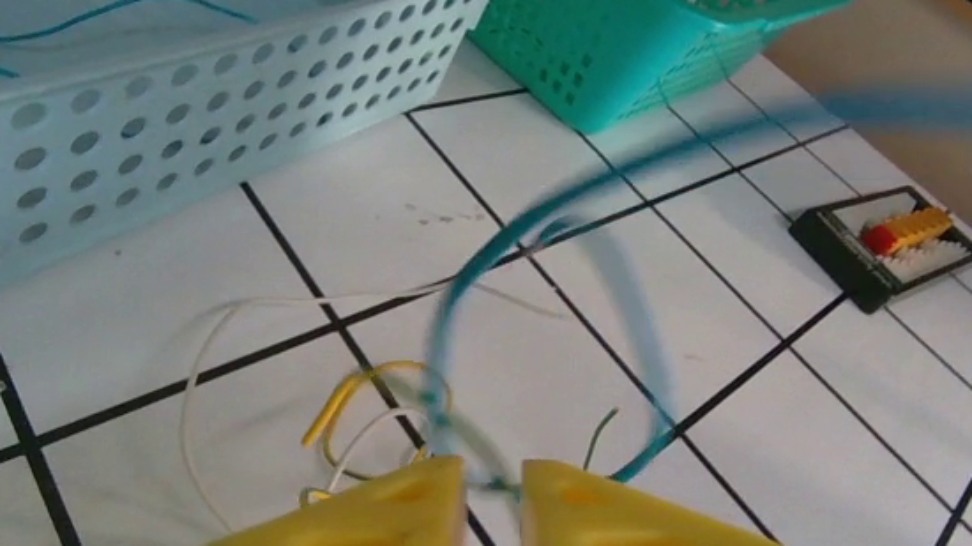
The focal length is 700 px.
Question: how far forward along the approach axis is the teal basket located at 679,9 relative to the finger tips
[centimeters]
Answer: About 24.9 centimeters.

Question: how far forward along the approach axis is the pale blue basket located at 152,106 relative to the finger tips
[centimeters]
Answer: About 13.2 centimeters.

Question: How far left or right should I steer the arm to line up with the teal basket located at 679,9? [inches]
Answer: Roughly 3.3 inches right.

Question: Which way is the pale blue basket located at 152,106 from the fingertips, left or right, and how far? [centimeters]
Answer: About 9.9 centimeters left.

